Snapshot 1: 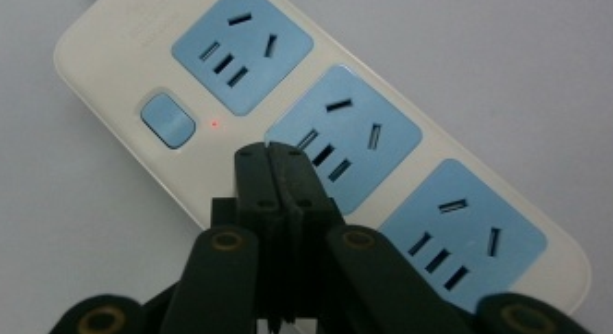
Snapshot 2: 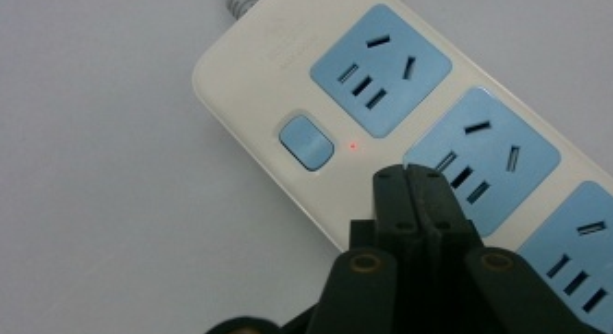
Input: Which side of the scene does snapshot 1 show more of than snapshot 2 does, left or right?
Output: right
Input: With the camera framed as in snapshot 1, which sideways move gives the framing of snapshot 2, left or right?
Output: left
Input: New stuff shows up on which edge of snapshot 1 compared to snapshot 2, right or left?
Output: right
